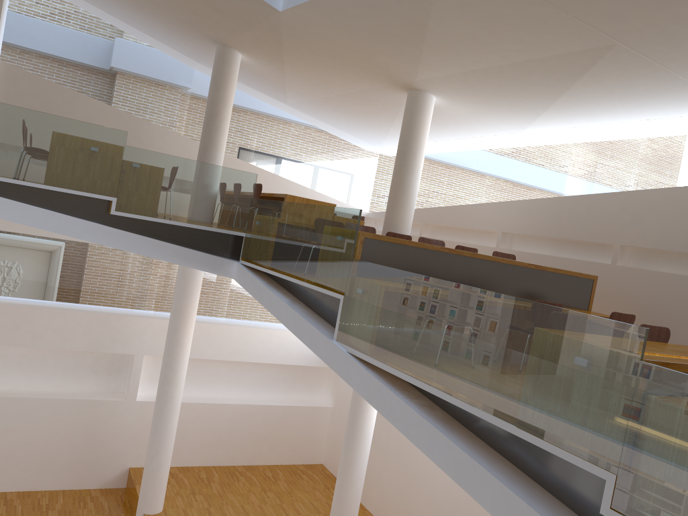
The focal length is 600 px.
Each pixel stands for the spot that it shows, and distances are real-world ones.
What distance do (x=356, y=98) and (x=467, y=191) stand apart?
100 inches

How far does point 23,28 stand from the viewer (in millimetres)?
10271

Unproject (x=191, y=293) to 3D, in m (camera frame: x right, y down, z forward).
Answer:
(-2.56, 0.60, 9.96)

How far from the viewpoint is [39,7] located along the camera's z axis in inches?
407

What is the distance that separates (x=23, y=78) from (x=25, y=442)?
6437 millimetres

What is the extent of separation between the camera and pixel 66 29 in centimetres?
1056

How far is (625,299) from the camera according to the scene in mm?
7379

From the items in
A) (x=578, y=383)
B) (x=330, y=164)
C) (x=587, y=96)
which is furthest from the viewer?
(x=330, y=164)

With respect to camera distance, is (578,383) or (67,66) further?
(67,66)

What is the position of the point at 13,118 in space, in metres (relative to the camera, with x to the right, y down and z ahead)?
(-3.49, -1.48, 6.31)

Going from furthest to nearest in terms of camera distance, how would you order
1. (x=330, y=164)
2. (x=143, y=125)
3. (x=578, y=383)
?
(x=330, y=164)
(x=143, y=125)
(x=578, y=383)

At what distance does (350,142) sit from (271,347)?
484 cm

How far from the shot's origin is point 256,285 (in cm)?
698

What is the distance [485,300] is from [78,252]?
923 centimetres

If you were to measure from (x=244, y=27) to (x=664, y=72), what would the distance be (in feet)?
18.1

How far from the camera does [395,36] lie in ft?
23.1

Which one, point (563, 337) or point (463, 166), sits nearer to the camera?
point (563, 337)

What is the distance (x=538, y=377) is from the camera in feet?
11.6

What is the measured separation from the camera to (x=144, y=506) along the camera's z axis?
10075 mm

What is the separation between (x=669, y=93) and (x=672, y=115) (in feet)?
2.43

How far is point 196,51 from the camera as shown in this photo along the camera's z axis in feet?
35.7

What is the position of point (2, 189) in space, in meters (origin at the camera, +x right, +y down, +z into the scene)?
(-3.77, -0.76, 6.57)
